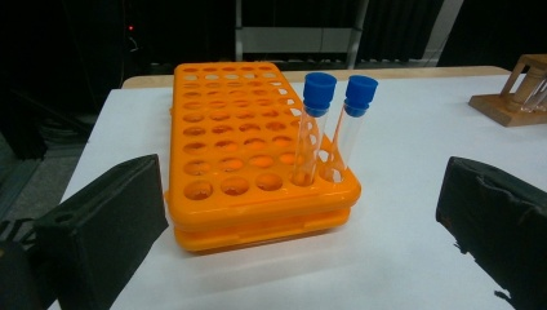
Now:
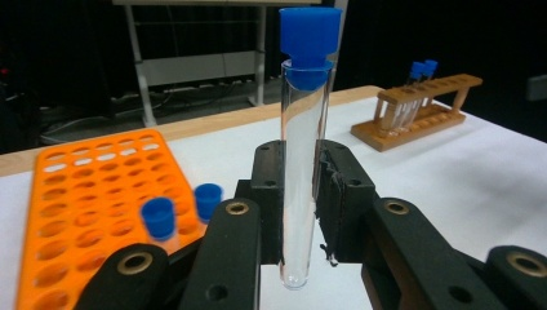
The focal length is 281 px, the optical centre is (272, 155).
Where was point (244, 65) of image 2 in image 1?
[337, 42]
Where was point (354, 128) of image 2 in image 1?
[474, 98]
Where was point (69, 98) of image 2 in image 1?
[175, 56]
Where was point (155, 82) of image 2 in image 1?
[250, 49]
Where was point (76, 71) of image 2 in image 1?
[185, 31]
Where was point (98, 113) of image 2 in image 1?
hidden
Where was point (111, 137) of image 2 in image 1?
[234, 64]
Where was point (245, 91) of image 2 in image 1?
[335, 68]
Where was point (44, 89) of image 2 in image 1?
[157, 46]
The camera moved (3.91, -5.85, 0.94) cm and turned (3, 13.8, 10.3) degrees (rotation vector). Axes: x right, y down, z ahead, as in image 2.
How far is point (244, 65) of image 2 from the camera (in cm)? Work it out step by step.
In image 1: (337, 42)
Lens distortion: small
Corrected for the turn = (337, 42) rotated by (-3, -13.8, -10.3) degrees = (249, 57)
Shift in y = 57 - 65 = -8 px, too small to triangulate
Depth ≈ 189.0 cm
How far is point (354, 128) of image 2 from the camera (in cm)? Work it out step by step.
In image 1: (474, 98)
Lens distortion: small
Corrected for the turn = (474, 98) rotated by (-3, -13.8, -10.3) degrees = (374, 94)
Shift in y = 94 - 128 = -34 px
Pixels from centre = 94 - 155 = -61 px
Depth = (focal length × move down - pixels from centre × move ahead) / shift = (281 × (-5.85) - (-61) × 0.94) / (-34) = (-1643.85 - (-57.34)) / (-34) = -1586.51 / (-34) = 46.7 cm
